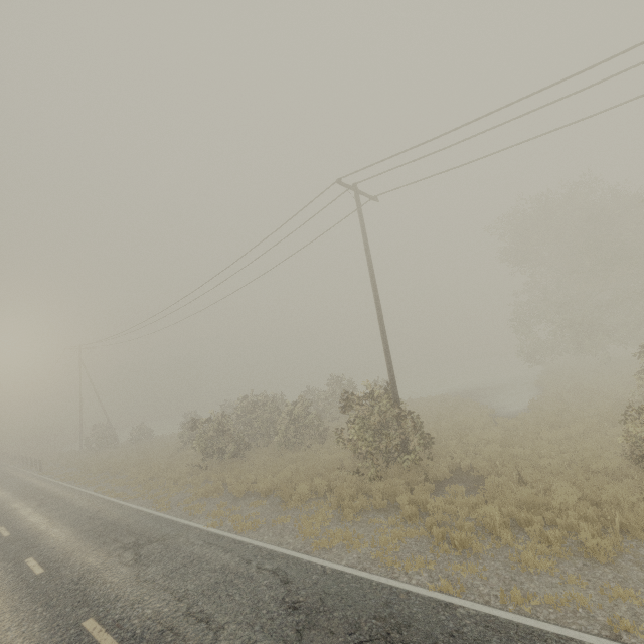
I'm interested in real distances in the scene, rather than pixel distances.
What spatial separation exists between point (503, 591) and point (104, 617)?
801 centimetres

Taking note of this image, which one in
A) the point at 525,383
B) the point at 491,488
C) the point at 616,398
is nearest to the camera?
the point at 491,488

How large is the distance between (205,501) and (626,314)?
3376 cm

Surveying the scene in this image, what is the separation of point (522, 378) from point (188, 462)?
3082 cm

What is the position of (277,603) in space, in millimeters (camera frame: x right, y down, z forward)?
(-878, 5514, 6312)

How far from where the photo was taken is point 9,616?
24.5 feet

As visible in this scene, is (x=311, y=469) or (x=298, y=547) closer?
(x=298, y=547)

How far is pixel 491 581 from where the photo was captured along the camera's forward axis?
244 inches

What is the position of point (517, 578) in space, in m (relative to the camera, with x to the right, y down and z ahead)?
(3.73, 4.88, 6.14)

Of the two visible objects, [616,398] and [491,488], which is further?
[616,398]

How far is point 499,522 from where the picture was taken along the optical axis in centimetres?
765

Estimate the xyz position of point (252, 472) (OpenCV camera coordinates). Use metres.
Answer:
(-3.42, 7.35, 15.73)

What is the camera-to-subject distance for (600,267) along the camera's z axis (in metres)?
23.2

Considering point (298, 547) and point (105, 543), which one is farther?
point (105, 543)

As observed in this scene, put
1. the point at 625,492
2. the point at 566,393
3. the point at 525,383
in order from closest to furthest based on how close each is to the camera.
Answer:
the point at 625,492 < the point at 566,393 < the point at 525,383

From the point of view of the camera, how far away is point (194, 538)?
9781 millimetres

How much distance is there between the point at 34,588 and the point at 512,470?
46.3 feet

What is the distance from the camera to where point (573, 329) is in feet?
82.0

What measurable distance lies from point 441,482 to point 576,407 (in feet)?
36.1

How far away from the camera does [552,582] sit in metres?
5.89

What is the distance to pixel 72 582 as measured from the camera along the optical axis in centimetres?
841

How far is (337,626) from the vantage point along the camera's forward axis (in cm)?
549
